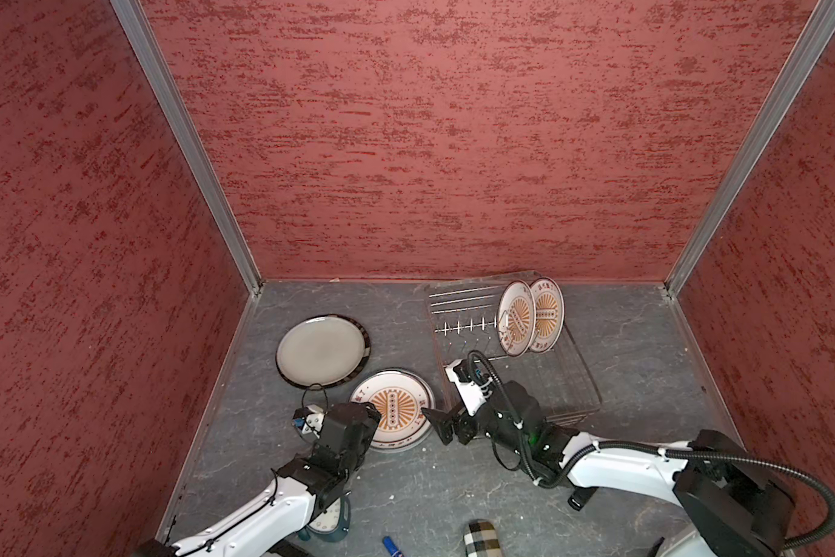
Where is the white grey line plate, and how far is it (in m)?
(325, 351), 1.057 m
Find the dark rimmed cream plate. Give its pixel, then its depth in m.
(318, 352), 1.056 m
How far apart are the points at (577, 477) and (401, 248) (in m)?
0.773
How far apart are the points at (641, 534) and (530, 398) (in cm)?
41.2
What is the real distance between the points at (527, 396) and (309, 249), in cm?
80.2
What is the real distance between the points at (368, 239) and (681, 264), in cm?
85.9
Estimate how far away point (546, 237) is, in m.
1.161
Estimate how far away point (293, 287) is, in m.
1.244
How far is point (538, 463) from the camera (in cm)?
65.5
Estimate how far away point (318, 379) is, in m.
1.007
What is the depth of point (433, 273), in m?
1.270
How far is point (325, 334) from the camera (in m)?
1.092
